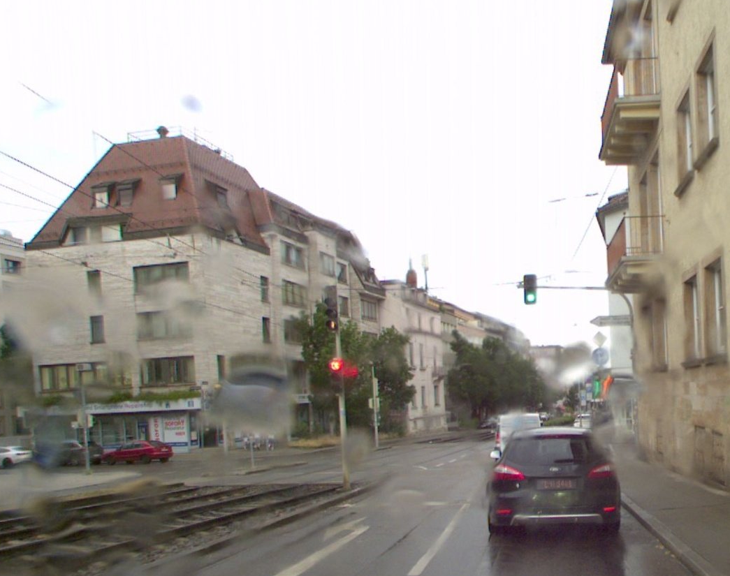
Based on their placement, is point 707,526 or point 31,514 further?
point 31,514

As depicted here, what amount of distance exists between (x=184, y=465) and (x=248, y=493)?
31711mm

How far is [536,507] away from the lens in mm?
7793

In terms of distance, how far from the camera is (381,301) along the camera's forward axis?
241 feet

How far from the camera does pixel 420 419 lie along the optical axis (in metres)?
73.3

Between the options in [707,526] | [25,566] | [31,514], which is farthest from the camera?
[31,514]

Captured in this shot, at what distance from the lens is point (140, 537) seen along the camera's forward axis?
35.2ft

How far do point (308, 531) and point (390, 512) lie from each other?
2.07m

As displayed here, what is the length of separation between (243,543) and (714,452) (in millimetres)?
8636

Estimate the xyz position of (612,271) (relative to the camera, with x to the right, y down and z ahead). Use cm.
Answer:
(679, -53, 1795)

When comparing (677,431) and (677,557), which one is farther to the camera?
(677,431)

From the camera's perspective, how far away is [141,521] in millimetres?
13195

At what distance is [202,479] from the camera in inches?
989

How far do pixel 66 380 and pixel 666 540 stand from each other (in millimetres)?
52549

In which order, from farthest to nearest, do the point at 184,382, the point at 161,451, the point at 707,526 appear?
the point at 184,382 > the point at 161,451 > the point at 707,526

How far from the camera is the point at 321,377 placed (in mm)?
52497

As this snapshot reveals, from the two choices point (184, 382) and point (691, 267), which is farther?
point (184, 382)

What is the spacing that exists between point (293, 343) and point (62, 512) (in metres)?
42.0

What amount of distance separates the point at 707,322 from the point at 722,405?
1.89 metres

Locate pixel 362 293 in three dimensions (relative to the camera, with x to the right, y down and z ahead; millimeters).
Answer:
(318, 777, 69415)

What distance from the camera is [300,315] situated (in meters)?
55.6

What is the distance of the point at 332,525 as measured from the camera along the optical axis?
34.8 ft

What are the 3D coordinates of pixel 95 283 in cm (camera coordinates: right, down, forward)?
(-1794, 27, 5404)
